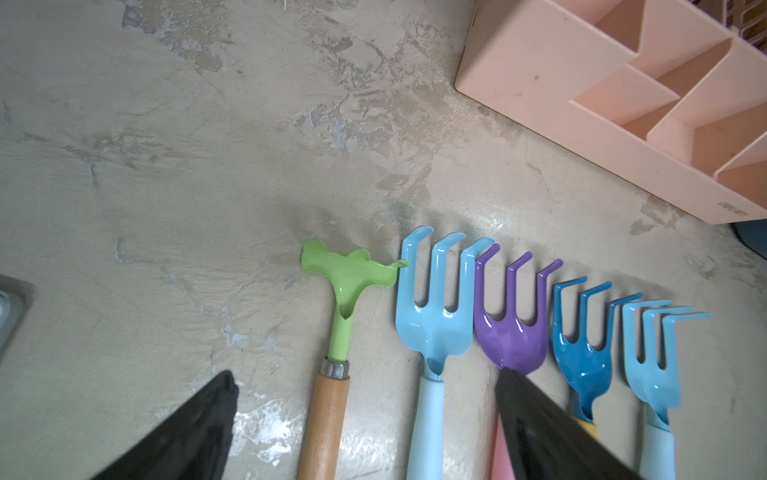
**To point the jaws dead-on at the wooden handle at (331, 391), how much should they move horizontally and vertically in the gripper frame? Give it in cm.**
Left 2.5 centimetres and down 7.2 centimetres.

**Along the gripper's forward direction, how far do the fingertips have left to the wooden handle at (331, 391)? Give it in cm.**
About 4.7 centimetres.

